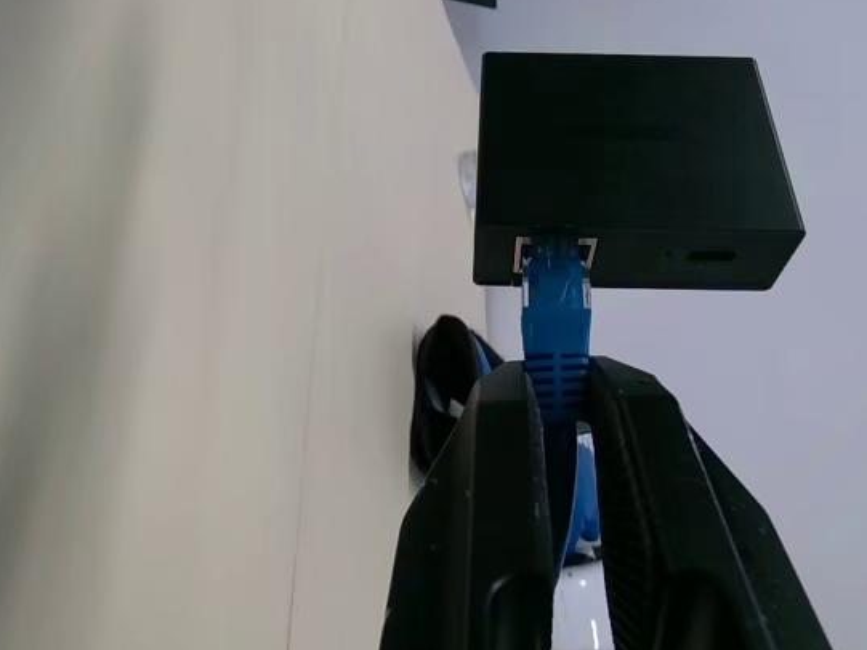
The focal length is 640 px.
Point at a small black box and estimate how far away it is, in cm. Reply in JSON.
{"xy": [630, 165], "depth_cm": 10.9}
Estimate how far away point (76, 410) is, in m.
0.18
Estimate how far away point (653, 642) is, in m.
0.06
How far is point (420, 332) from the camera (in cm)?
50.6
